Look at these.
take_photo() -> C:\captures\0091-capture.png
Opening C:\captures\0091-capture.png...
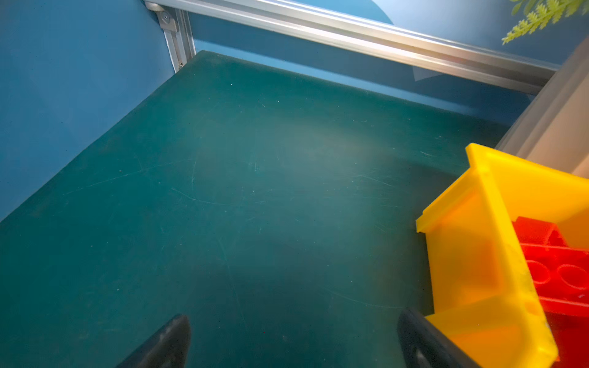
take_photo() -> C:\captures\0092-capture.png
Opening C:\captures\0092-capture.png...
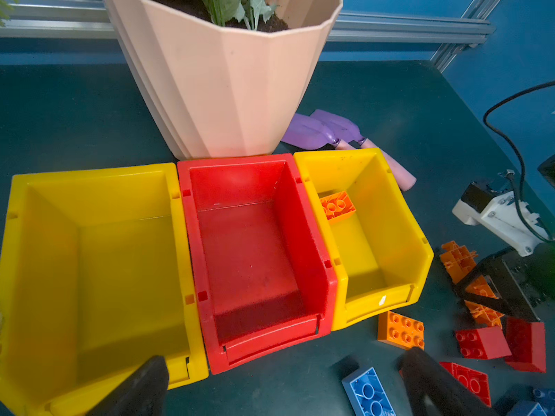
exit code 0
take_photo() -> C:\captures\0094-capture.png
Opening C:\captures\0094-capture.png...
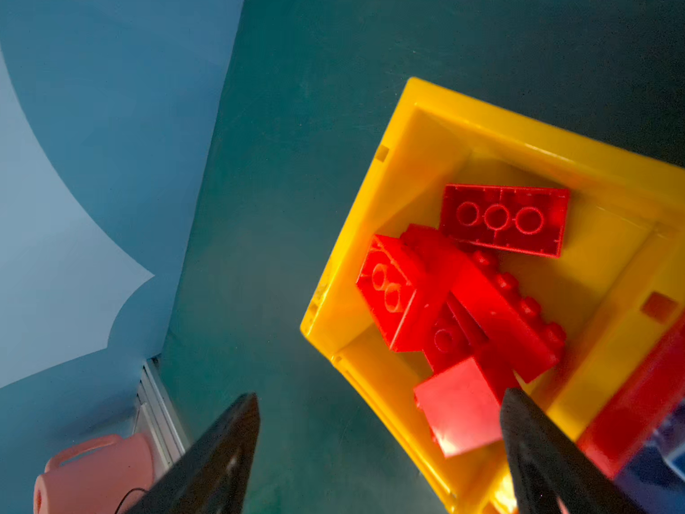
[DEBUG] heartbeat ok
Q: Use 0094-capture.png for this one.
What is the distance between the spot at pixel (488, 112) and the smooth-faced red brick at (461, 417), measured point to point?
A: Approximately 11.7 centimetres
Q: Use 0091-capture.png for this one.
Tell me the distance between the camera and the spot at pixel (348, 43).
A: Approximately 28.8 centimetres
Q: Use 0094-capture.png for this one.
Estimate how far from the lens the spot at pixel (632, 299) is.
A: Approximately 8.8 centimetres
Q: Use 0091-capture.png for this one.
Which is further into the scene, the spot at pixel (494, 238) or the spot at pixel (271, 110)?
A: The spot at pixel (271, 110)
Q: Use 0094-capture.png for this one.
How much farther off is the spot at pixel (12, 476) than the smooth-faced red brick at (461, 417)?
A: Approximately 42.0 centimetres
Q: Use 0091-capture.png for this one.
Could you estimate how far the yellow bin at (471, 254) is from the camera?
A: Approximately 14.0 centimetres
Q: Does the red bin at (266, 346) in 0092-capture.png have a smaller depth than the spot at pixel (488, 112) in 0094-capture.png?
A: No
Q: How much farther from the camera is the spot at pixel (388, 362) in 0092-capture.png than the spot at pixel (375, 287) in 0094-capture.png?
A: 10.9 centimetres
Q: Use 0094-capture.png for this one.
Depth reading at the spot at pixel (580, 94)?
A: Approximately 14.4 centimetres
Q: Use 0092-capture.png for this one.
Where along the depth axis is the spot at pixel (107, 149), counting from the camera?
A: Approximately 30.3 centimetres
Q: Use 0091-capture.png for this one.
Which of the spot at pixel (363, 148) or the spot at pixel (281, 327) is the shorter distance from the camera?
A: The spot at pixel (281, 327)
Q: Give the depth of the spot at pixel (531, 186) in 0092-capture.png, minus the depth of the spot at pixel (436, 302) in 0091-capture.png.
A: 31.7 centimetres
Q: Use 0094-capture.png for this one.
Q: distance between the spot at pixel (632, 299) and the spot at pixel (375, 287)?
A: Approximately 9.7 centimetres
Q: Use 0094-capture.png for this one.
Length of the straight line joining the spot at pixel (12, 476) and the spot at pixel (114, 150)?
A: Approximately 53.0 centimetres
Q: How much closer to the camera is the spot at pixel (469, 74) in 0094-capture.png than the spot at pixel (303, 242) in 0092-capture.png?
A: 6.0 centimetres
